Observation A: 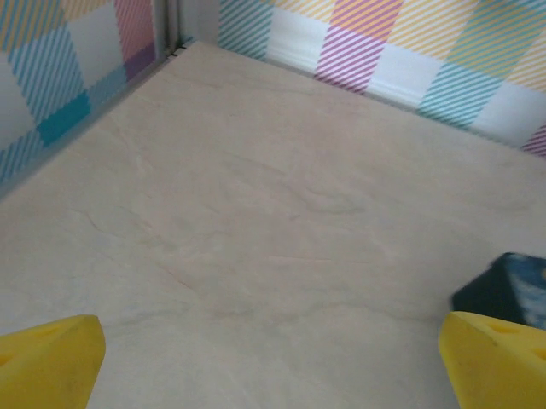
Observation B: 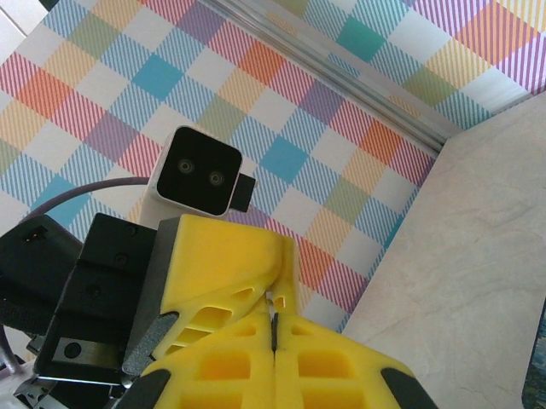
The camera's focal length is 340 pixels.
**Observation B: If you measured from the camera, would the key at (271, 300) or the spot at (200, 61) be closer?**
the key at (271, 300)

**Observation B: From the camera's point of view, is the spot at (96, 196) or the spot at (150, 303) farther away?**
the spot at (96, 196)

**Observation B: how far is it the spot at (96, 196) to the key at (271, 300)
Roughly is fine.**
28 inches

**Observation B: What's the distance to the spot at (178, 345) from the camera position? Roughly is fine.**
4 inches

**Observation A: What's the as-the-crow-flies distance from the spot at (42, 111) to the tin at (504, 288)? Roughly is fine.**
20 inches

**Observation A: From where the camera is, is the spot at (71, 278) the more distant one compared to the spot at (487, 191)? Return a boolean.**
false

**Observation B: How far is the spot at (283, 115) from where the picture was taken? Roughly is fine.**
31 inches

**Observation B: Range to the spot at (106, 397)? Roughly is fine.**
9 inches

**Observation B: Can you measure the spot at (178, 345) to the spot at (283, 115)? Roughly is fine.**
29 inches

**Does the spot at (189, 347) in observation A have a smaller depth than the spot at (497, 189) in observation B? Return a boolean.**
true

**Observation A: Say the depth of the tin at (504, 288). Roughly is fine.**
10 inches

